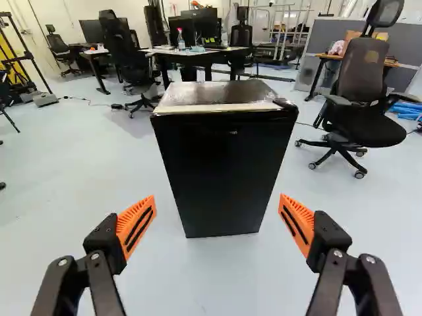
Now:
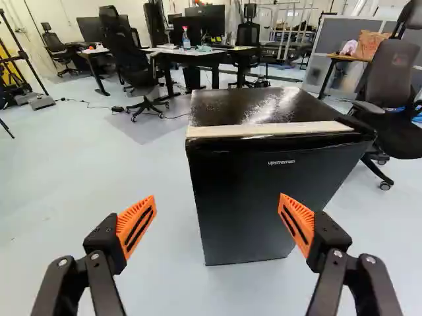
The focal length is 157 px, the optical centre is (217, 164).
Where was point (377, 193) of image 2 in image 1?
[352, 181]
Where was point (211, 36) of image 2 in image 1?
[206, 37]
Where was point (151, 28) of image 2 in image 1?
[151, 30]
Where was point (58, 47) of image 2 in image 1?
[61, 48]
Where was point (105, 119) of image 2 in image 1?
[105, 115]
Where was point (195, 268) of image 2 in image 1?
[177, 241]
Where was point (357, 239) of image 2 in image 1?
hidden
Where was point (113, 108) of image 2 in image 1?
[112, 106]
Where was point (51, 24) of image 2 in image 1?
[55, 26]
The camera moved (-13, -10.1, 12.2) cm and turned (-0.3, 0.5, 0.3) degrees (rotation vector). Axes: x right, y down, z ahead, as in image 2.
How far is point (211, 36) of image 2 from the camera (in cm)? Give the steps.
In image 1: (206, 37)
Lens distortion: small
Without the rotation = (206, 37) rotated by (0.3, -0.5, -0.3) degrees = (204, 36)
Shift in x = 204 - 211 = -7 px, too small to triangulate
Depth by eye ≈ 210.4 cm
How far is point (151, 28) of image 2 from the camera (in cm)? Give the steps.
In image 1: (151, 30)
Lens distortion: small
Without the rotation = (151, 30) rotated by (0.3, -0.5, -0.3) degrees = (148, 28)
Shift in x = 148 - 151 = -3 px, too small to triangulate
Depth by eye ≈ 377.9 cm
